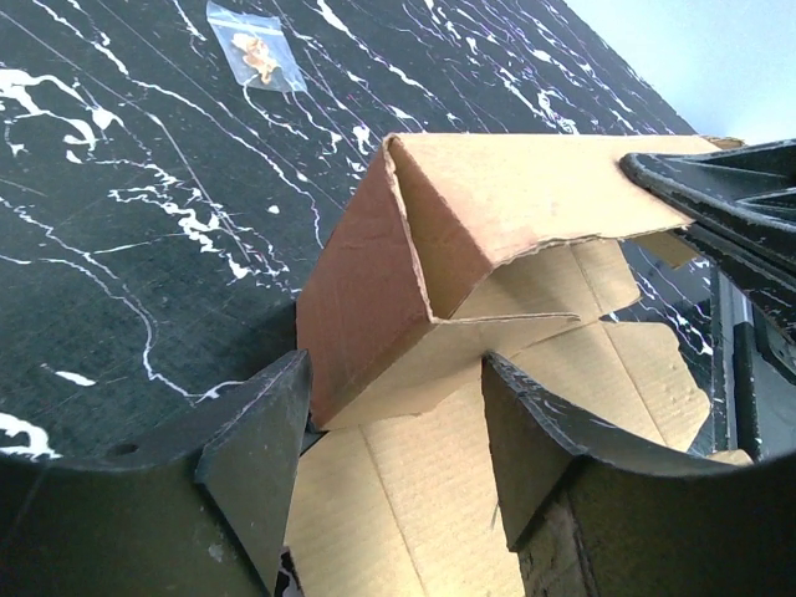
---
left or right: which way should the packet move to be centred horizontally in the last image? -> Right.
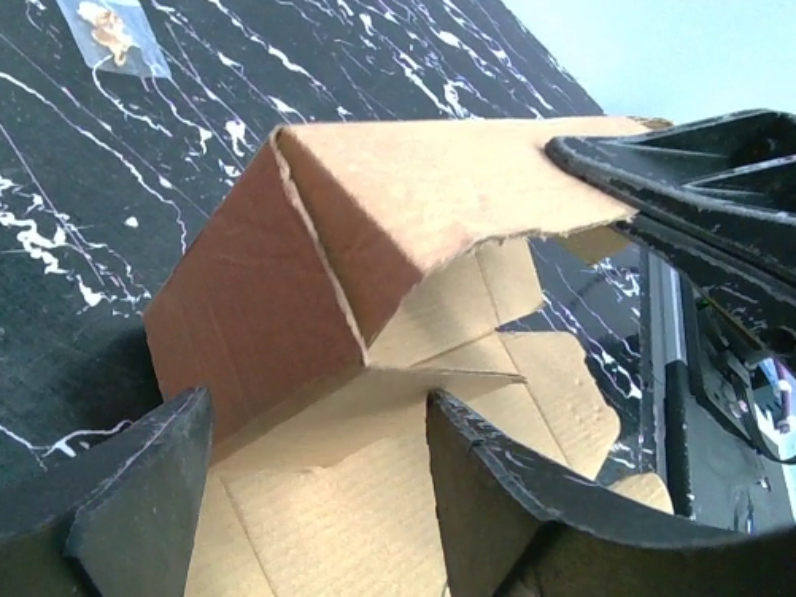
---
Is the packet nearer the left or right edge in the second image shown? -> Left.
